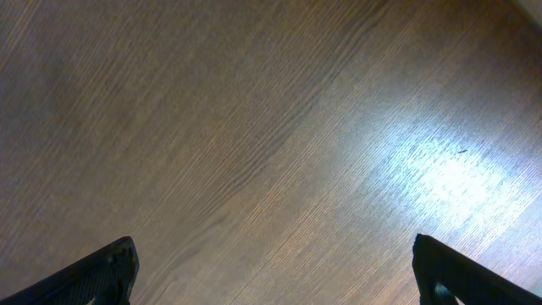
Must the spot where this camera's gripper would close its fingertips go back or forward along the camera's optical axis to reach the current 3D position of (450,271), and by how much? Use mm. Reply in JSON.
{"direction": "back", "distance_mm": 20}

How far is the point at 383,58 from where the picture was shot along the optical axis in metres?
0.29

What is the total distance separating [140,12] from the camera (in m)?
0.27

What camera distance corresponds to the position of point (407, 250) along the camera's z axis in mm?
336

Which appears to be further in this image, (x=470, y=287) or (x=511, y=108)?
(x=511, y=108)

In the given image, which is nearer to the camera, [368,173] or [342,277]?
[368,173]

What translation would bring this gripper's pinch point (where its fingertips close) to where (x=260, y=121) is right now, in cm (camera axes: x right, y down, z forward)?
(-0.9, -6.7, 20.1)

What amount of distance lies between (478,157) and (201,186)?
1.053 ft

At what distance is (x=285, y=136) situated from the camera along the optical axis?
0.987ft

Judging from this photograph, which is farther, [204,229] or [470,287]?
[204,229]

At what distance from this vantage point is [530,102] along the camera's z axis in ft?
1.01

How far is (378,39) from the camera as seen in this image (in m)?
0.29

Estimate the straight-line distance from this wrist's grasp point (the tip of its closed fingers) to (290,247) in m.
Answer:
0.25

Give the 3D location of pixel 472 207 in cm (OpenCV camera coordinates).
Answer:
(24.7, 6.7, 32.9)

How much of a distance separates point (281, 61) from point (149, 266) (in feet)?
0.91

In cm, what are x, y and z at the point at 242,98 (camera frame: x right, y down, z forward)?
(-2.7, -5.6, 29.0)

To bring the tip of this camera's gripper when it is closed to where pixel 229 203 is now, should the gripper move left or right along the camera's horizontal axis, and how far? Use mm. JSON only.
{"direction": "left", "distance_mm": 44}

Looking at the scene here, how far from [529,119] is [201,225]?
39.5 centimetres

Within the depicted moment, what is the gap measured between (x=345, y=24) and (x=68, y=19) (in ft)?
0.91

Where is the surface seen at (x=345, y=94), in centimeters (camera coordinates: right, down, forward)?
(8.3, -6.1, 29.5)

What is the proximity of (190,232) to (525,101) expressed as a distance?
0.41 m

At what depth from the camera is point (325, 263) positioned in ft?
1.09

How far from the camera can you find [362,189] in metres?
0.32

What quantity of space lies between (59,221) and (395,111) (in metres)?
0.39

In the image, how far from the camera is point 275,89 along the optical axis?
0.29 m
